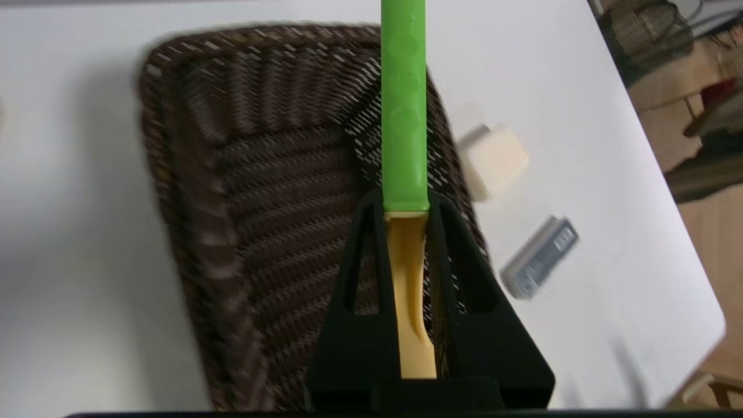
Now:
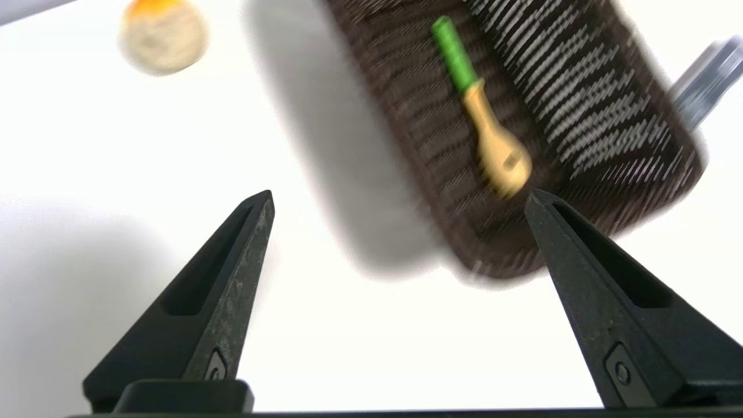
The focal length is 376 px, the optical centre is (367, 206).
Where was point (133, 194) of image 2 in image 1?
out of view
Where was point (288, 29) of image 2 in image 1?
[111, 127]
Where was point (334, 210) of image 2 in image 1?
[122, 381]
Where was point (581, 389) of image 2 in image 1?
out of view
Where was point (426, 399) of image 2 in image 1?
out of view
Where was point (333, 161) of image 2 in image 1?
[135, 313]
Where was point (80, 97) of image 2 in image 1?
out of view
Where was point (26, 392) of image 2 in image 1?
out of view
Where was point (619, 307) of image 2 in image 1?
on the gripper
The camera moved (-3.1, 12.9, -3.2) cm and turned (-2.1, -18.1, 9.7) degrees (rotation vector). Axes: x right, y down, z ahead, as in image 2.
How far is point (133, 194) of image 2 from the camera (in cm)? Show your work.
Match in image 1: out of view, so can't triangulate
Estimated depth ≈ 32.3 cm
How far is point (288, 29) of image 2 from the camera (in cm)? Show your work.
Match in image 1: (111, 127)
Lens distortion: small
With the camera's turn undone = (111, 127) rotated by (2.1, 18.1, -9.7) degrees = (248, 154)
Shift in y = 154 − 29 = 125 px
Pixels from centre = 154 − 206 = -52 px
Depth = (focal length × move down − pixels from centre × move ahead) / shift = (376 × 12.9 − (-52) × (-3.2)) / 125 = (4850.4 − 166.4) / 125 = 4684 / 125 = 37.5 cm
